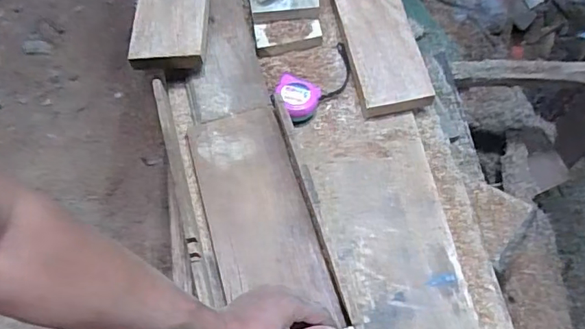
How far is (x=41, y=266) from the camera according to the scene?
37.1 centimetres

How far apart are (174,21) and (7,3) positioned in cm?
132.9

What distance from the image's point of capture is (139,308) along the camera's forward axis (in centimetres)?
42.8

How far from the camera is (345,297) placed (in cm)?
57.5

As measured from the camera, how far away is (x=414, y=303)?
0.667 meters

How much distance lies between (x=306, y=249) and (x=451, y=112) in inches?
21.01

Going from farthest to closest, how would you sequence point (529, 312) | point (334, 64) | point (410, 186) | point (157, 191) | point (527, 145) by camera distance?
point (157, 191) > point (527, 145) > point (529, 312) > point (334, 64) > point (410, 186)

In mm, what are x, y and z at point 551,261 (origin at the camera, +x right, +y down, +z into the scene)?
(638, 242, 1312)

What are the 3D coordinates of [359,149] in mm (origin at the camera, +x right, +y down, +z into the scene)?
(98, -22, 786)

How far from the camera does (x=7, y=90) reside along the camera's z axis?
5.426ft

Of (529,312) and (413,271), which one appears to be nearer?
(413,271)

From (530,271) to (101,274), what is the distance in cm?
98.8

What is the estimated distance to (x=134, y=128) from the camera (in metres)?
1.566

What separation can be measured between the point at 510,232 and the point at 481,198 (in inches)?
2.86

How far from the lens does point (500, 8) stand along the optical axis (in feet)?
5.807

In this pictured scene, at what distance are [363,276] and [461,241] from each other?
0.147m

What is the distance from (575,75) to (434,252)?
1.901ft

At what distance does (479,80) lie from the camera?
106.7 centimetres

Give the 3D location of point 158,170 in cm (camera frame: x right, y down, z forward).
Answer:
(-37.9, 1.8, 147.3)

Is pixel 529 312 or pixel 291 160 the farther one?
pixel 529 312

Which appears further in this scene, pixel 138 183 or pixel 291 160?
pixel 138 183

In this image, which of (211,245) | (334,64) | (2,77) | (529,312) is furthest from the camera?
(2,77)

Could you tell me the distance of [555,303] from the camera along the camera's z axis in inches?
45.02
